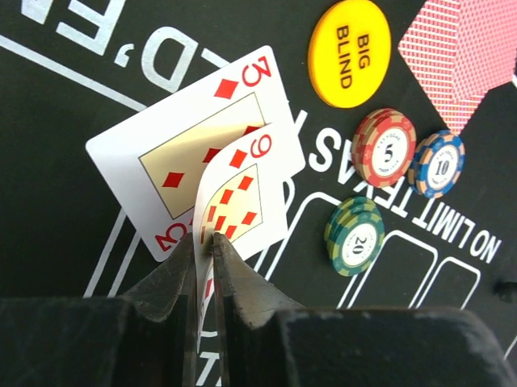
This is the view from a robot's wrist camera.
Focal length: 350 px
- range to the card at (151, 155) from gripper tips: 49 mm
